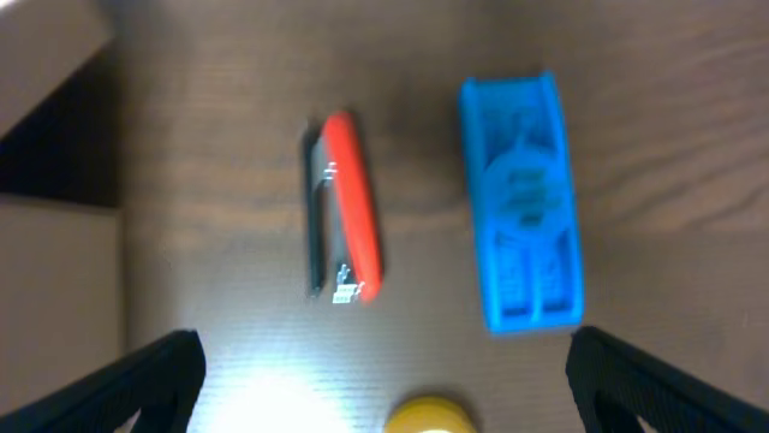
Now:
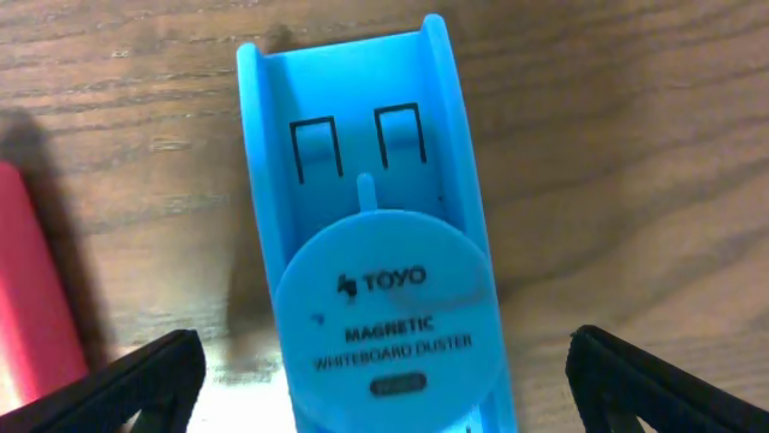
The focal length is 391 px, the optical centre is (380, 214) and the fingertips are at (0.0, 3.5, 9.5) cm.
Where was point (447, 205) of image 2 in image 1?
[552, 147]
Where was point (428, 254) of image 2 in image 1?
[543, 166]
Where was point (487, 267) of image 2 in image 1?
[566, 174]
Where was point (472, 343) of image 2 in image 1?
[559, 205]
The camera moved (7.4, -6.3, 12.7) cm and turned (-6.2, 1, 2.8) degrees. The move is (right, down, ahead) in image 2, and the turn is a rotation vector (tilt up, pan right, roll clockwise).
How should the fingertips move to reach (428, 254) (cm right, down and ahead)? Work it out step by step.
Same point in image 1: (543, 166)
Lens distortion: small
Corrected for the turn = (543, 166) rotated by (6.2, -1, -2.8) degrees = (535, 115)
Shift in y = 115 - 254 = -139 px
Pixels from centre = 115 - 214 = -99 px
Depth = (focal length * move down - pixels from centre * move ahead) / shift = (391 * (-6.3) - (-99) * 12.7) / (-139) = (-2463.3 - (-1257.3)) / (-139) = -1206 / (-139) = 8.7 cm
Right of the camera = (x - centre x) * depth / focal length = (428 - 380) * 8.7 / 391 = 1.1 cm
Down from the camera = (y - centre y) * depth / focal length = (254 - 214) * 8.7 / 391 = 0.9 cm
From the fingertips = (right, down, depth) - fingertips = (1.1, 0.9, 8.7) - (0.0, 3.5, 9.5) = (1.1, -2.6, -0.8) cm
Between the fingers? no
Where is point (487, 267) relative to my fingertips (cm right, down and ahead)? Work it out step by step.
Same point in image 1: (566, 174)
Lens distortion: small
Corrected for the turn = (566, 174) rotated by (6.2, -1, -2.8) degrees = (558, 122)
Shift in y = 122 - 267 = -145 px
Pixels from centre = 122 - 214 = -92 px
Depth = (focal length * move down - pixels from centre * move ahead) / shift = (391 * (-6.3) - (-92) * 12.7) / (-145) = (-2463.3 - (-1168.4)) / (-145) = -1294.9 / (-145) = 8.9 cm
Right of the camera = (x - centre x) * depth / focal length = (487 - 380) * 8.9 / 391 = 2.4 cm
Down from the camera = (y - centre y) * depth / focal length = (267 - 214) * 8.9 / 391 = 1.2 cm
From the fingertips = (right, down, depth) - fingertips = (2.4, 1.2, 8.9) - (0.0, 3.5, 9.5) = (2.4, -2.3, -0.6) cm
Between the fingers? no
